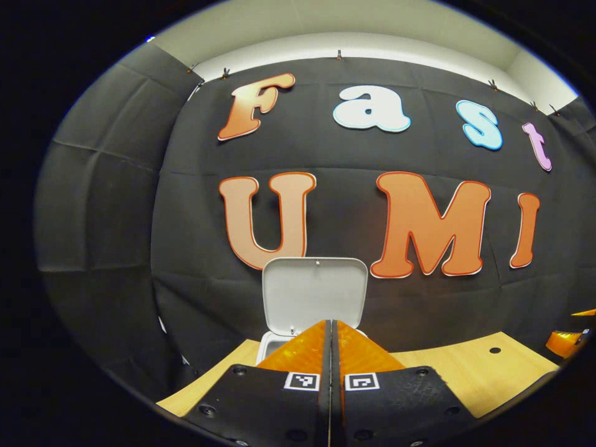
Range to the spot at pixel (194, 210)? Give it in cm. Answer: 63.7 cm.
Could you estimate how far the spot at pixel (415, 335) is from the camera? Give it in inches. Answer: About 19.2 in from the camera.
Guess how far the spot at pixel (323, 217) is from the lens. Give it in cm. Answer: I'd say 53.0 cm.
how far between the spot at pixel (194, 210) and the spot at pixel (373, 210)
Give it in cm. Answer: approx 58.2 cm
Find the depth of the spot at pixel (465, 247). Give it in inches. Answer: Roughly 16.6 in.
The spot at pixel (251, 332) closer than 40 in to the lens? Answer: Yes.
